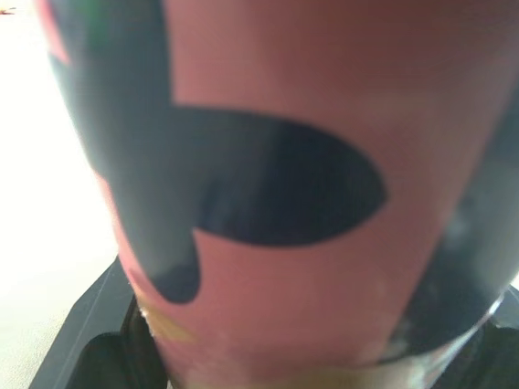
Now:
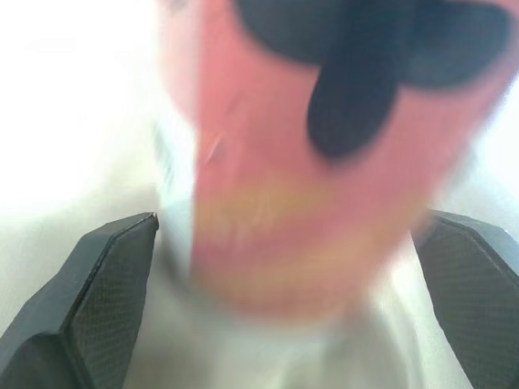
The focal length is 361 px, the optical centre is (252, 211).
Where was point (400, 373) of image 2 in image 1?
out of view
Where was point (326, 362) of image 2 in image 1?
out of view
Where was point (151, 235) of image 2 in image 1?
out of view
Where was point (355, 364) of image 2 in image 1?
out of view
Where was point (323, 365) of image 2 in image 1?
out of view
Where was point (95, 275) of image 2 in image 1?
on the gripper
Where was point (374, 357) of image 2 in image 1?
out of view
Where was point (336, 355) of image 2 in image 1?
out of view
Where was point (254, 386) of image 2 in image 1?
out of view
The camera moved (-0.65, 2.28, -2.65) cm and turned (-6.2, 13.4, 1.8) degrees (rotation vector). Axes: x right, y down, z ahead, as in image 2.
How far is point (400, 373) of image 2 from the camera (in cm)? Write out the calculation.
In image 1: out of view, so can't triangulate
Estimated depth ≈ 9.0 cm
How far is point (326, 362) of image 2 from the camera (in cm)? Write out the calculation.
In image 1: out of view, so can't triangulate
Estimated depth ≈ 9.0 cm
